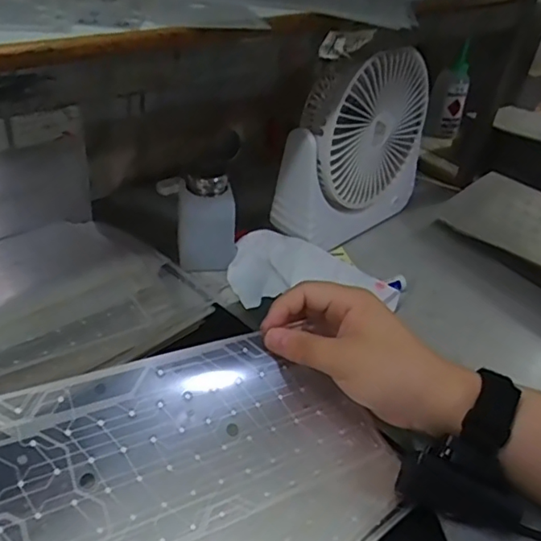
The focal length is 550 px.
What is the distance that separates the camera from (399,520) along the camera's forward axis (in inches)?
13.68

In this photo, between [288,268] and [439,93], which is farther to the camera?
[439,93]

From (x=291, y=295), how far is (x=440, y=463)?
145 millimetres

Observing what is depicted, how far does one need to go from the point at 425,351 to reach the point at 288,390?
9.9 centimetres

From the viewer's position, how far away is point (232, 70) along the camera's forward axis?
14.94 inches

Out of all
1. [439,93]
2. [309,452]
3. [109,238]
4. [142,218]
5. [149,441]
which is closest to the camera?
[149,441]

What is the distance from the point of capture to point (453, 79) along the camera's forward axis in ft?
2.927

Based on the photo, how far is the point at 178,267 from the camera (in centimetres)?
53.9

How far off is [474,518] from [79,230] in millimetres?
406

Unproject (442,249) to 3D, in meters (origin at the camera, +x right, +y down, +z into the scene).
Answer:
(0.195, -0.024, 0.624)

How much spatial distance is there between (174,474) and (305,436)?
0.094 meters

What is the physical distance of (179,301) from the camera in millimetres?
492

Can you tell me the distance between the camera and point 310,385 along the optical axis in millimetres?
403

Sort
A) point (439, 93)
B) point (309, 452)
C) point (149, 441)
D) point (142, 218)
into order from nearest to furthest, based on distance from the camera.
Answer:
point (149, 441), point (309, 452), point (142, 218), point (439, 93)

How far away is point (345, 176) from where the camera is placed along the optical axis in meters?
0.556

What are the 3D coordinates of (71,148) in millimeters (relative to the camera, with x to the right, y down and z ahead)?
(-182, -111, 500)

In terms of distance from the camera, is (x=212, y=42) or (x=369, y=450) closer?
(x=212, y=42)

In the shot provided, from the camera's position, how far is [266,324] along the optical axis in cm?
38.6

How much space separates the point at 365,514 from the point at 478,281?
326 mm

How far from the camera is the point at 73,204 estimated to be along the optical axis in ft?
1.735

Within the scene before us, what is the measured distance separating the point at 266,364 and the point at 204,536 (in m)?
0.118

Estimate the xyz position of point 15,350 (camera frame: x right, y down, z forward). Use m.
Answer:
(-0.174, 0.055, 0.376)

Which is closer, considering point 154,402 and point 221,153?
point 154,402
